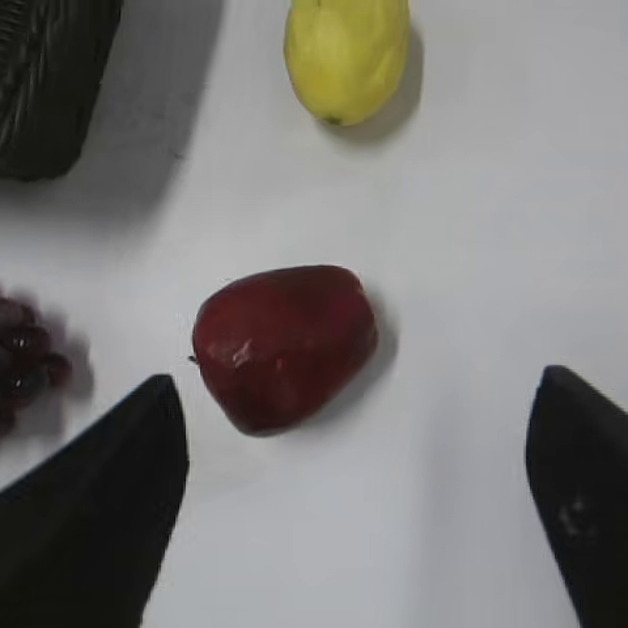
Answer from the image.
From the wrist camera view, how far is the red apple from the fingertips?
Answer: The straight-line distance between the gripper tips and the red apple is 0.141 meters.
wrist camera: gripper needs up or down to point at the basket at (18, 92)?
Answer: Pointing the TCP at the basket means moving it in the image up.
fingertips to the lemon under 0.1 meters? Answer yes or no.
Answer: No
Project the fingertip-to-basket vector onto the approach axis: how long is it?
Answer: Ignoring sideways offset, the basket is ahead of the fingertips along the tool axis by 0.190 meters.
